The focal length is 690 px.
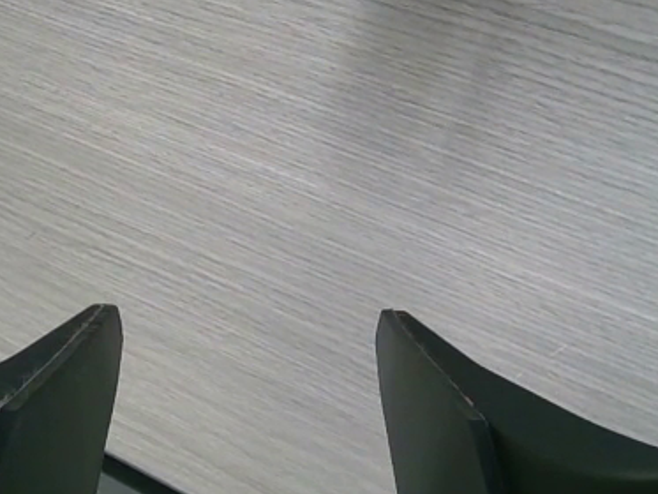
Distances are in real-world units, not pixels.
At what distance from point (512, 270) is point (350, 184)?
0.066 metres

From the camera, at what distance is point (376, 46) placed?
0.765 ft

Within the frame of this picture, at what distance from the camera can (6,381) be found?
93 mm

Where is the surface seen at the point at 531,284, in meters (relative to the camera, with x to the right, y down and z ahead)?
(0.072, 0.013, 0.255)

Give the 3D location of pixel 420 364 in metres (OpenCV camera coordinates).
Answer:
(0.014, 0.019, 0.112)

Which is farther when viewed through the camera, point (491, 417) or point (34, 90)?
point (34, 90)

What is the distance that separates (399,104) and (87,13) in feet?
0.416

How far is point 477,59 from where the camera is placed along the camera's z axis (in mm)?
226

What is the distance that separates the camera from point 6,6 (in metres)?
0.269

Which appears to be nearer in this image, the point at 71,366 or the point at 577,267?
the point at 71,366

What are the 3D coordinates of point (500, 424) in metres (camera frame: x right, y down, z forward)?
(0.020, 0.021, 0.086)

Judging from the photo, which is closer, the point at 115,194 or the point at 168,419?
the point at 115,194

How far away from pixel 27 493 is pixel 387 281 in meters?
0.196

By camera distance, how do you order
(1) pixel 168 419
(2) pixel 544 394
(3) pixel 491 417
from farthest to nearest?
(1) pixel 168 419 > (2) pixel 544 394 > (3) pixel 491 417

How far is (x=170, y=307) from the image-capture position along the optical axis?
313mm

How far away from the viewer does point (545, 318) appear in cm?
25.9

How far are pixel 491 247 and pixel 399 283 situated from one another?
38 millimetres

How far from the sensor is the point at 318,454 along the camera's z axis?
323 millimetres

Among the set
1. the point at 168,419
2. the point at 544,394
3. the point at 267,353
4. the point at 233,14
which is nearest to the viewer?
the point at 233,14

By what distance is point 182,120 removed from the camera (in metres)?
0.267

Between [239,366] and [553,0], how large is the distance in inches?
7.73

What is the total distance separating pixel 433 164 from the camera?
0.806 feet

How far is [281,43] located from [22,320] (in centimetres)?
21.0
